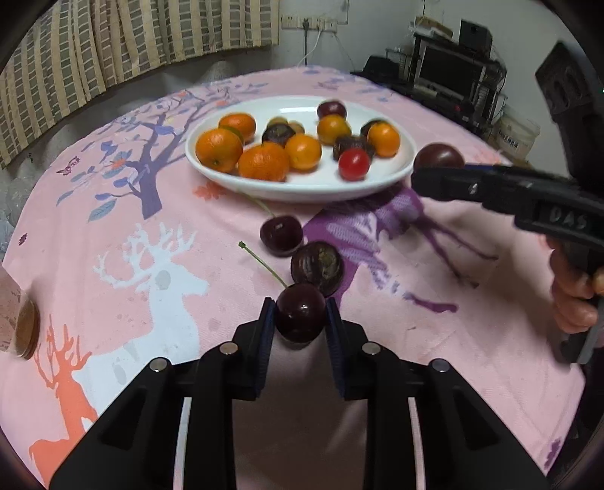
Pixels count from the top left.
Putting the plum and the dark cherry at [301, 317] in a lunchbox without changing their sideways order in the image, on which side does the plum end up: right or left?
right
If you walked around to the far side and faced the camera, would the plum be on your left or right relative to the dark cherry at [301, 317]?
left
With one ping from a sonar on the camera, would it pick up the echo off the red cherry tomato at [354, 163] after the one off the plum?
yes
In a depth image where larger numbers mean farther from the camera, which would have the larger value, the dark cherry at [301, 317] or the red cherry tomato at [354, 163]?
the red cherry tomato
